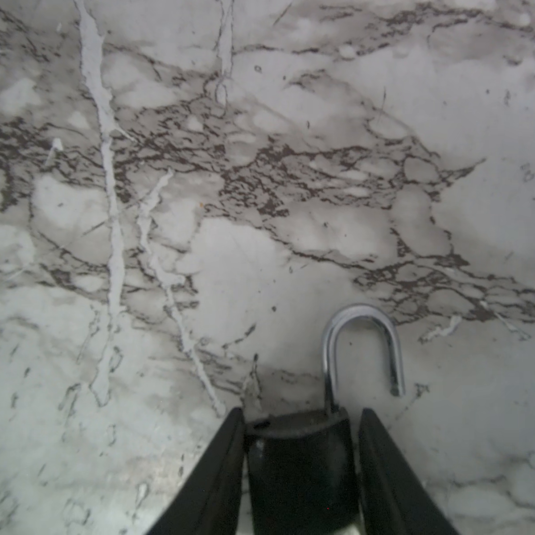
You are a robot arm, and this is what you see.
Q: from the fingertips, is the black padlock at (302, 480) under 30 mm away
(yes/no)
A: Yes.
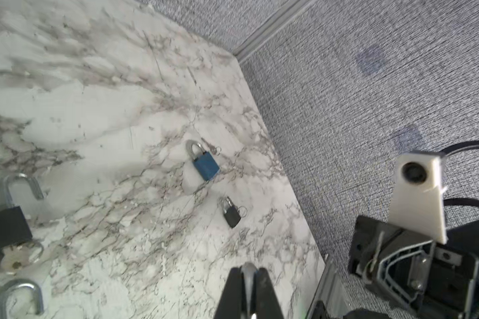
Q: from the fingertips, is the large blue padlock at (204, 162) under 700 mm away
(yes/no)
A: Yes.
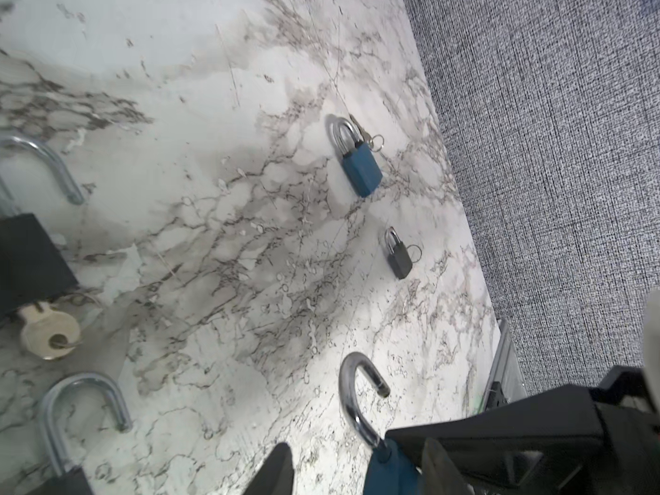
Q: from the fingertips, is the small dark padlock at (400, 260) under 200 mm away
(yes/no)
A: No.
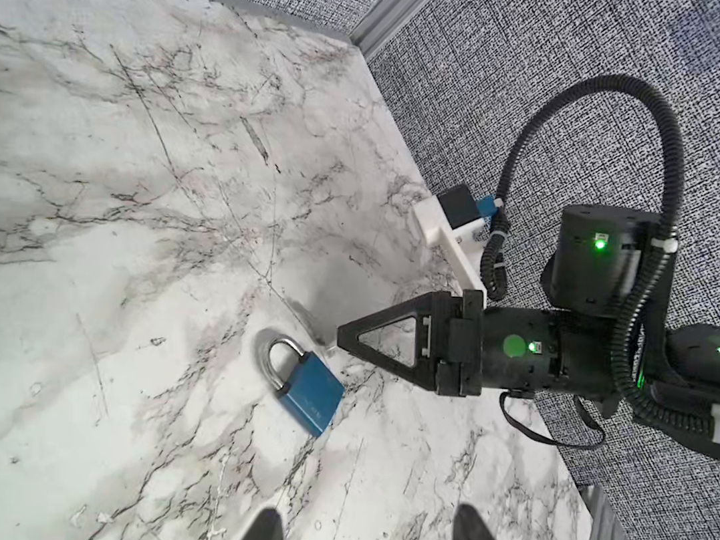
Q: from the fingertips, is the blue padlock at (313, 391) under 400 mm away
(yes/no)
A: Yes.
